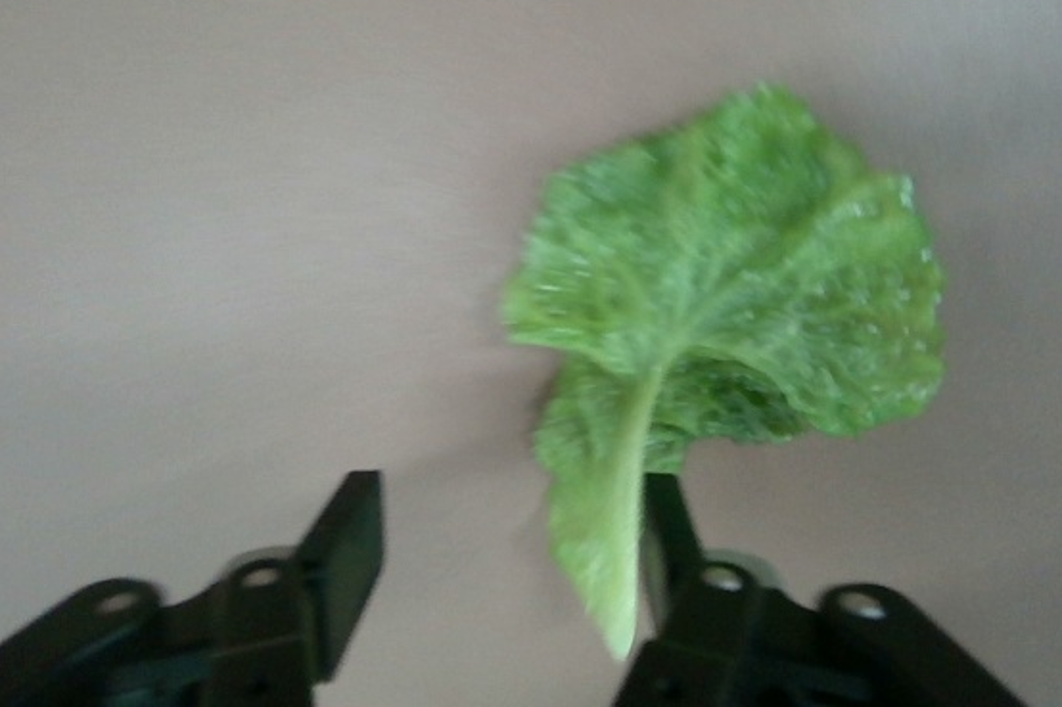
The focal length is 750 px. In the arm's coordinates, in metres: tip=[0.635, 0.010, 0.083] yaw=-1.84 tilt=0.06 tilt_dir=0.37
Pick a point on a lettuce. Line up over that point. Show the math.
Lettuce: pixel (735, 284)
Going straight down, the gripper lands at: (533, 438)
Error right in the picture ≈ 0.063 m
Error up in the picture ≈ 0.051 m
Picture right, in the arm's axes = (cos(yaw), sin(yaw)) = (cos(-1.84), sin(-1.84)) = (-0.266, -0.964)
Picture up, in the arm's axes = (-sin(yaw), cos(yaw)) = (0.964, -0.266)
Move = error right × picture right + error up × picture up = 0.063 × (-0.266, -0.964) + 0.051 × (0.964, -0.266) = (0.032, -0.074) m
Target = tip + move = (0.635, 0.010) + (0.032, -0.074) = (0.667, -0.064) m
Distance to move = √(0.032² + (-0.074)²) = 0.081 m
Lined up before moving (within 0.02 m)? 0.081 ≥ 0.02, so no
